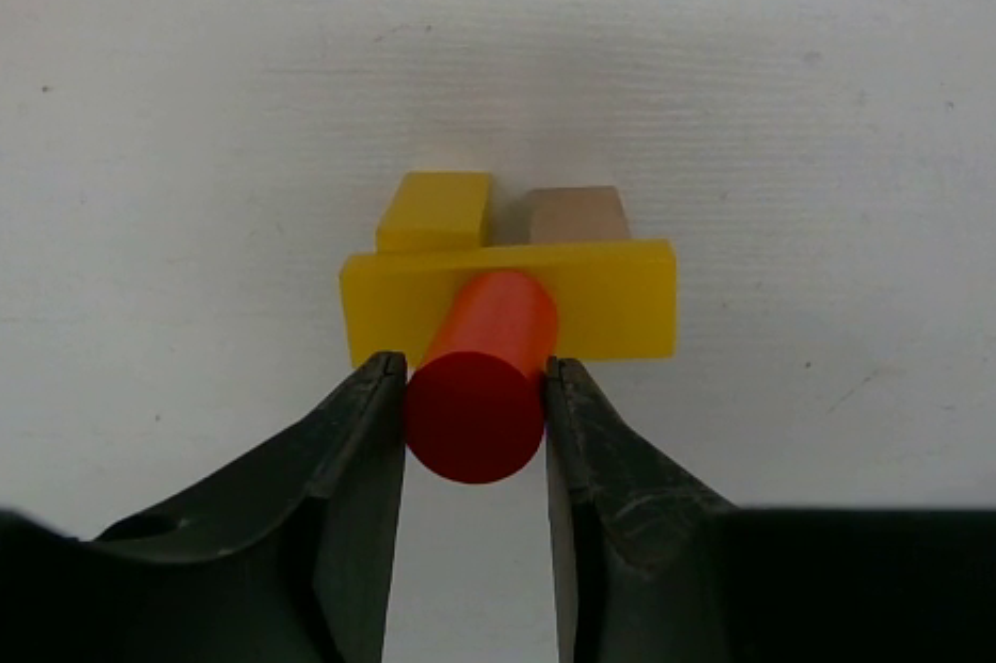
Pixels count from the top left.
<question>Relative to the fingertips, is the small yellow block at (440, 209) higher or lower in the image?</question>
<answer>The small yellow block at (440, 209) is higher in the image.</answer>
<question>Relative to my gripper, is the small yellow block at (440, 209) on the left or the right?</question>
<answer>Left, that's it.</answer>
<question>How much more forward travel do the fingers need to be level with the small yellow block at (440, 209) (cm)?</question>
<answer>6.6 cm along the approach axis.</answer>
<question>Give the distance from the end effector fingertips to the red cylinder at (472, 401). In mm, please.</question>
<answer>I'd put it at 16 mm.</answer>
